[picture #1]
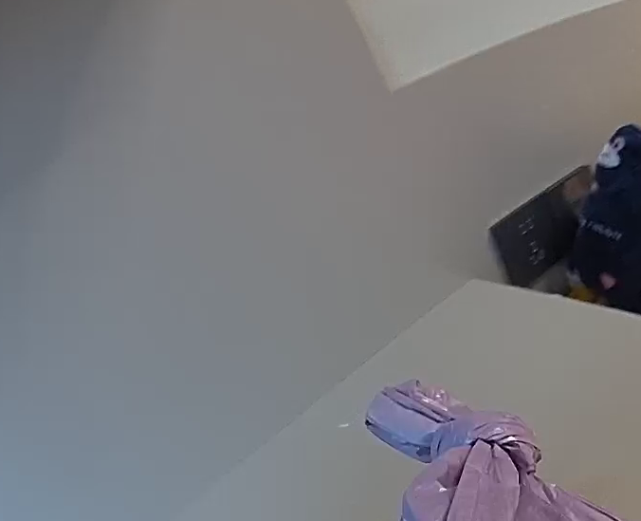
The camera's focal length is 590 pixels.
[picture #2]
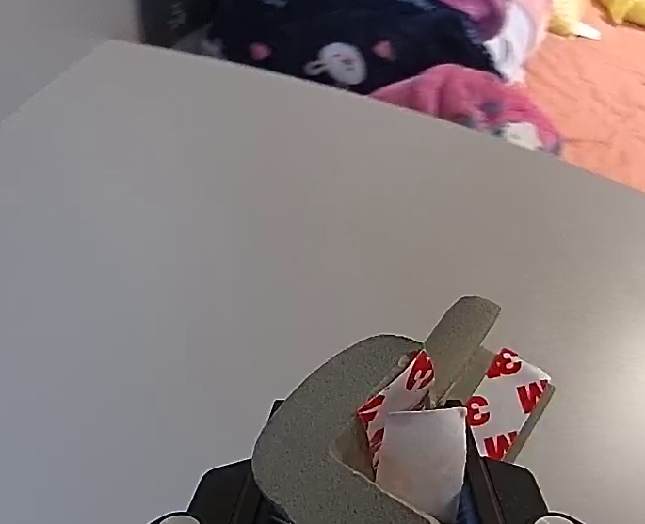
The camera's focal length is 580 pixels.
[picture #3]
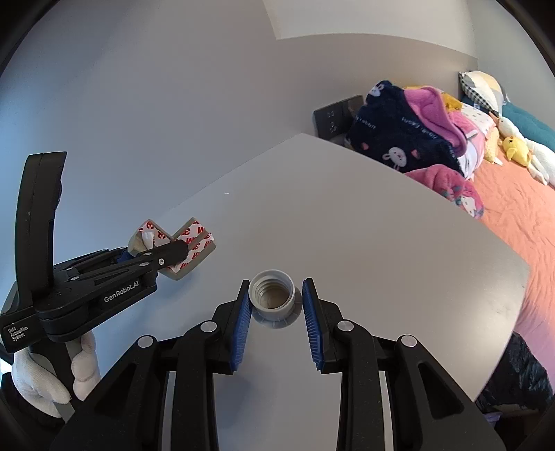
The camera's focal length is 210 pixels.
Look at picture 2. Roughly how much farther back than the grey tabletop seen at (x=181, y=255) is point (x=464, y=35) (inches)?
about 7.1 in
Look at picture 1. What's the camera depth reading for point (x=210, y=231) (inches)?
about 19.6 in
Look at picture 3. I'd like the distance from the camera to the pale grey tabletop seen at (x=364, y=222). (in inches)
about 9.5 in
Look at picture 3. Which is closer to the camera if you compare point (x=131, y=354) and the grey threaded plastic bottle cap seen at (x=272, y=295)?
point (x=131, y=354)
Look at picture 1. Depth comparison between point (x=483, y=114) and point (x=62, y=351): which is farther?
point (x=483, y=114)
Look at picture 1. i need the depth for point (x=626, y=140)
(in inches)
about 21.4 in
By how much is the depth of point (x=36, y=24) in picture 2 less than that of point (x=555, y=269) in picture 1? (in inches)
10.5 in
